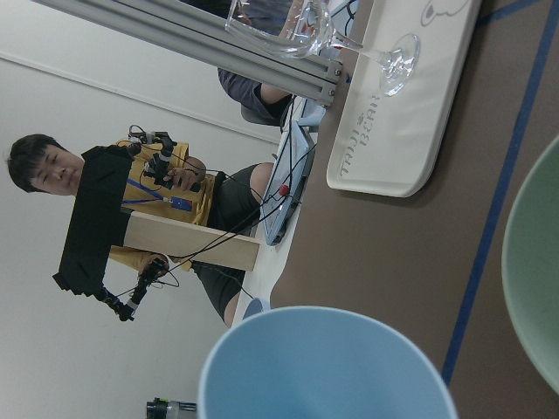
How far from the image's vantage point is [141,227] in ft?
3.894

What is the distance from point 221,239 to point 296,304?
687mm

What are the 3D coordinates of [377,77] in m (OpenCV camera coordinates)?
(0.122, -0.167, 0.505)

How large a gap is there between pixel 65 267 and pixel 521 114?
1.180 metres

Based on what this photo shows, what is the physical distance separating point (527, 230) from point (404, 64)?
300mm

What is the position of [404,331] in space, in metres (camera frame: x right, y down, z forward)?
(0.106, 0.101, 0.344)

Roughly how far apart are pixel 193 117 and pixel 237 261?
1.458 m

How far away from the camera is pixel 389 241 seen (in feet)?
1.303

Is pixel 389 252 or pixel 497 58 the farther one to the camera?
pixel 389 252

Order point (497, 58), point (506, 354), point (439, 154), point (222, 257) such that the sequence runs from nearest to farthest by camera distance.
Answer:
point (506, 354) < point (497, 58) < point (439, 154) < point (222, 257)

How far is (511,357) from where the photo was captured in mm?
244

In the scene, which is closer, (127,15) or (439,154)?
(439,154)

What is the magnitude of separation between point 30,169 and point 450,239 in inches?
62.09

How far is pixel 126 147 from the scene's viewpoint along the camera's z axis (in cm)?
118.8

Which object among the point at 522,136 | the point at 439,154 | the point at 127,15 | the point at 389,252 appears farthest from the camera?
the point at 127,15

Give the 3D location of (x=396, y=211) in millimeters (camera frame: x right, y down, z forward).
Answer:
(115, 0, 398)

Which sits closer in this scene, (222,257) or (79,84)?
(222,257)

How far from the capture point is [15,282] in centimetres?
228.2

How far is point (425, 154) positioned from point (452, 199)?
0.048m

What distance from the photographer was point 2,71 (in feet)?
7.223

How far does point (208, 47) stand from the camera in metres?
0.578

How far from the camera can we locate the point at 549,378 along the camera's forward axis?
160 mm

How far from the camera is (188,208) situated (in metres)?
1.672
